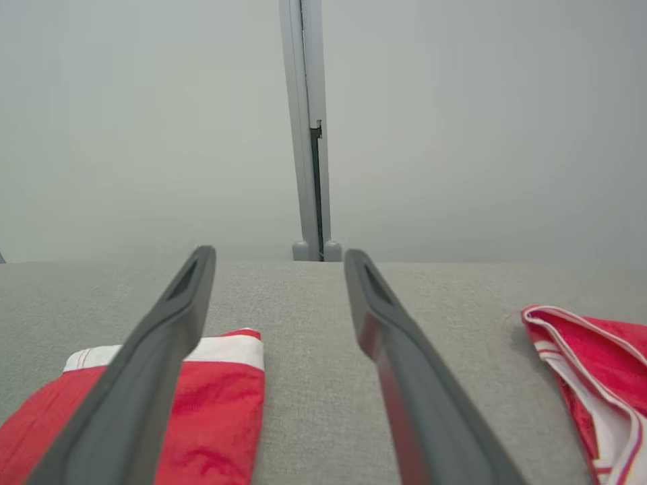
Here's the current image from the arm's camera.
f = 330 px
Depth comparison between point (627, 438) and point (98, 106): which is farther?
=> point (98, 106)
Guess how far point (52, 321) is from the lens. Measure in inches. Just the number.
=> 13.6
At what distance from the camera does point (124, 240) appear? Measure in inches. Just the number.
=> 31.4
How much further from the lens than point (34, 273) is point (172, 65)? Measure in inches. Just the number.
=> 4.4
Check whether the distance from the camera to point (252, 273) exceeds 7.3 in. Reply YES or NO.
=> YES
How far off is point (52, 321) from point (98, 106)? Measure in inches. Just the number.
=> 20.0
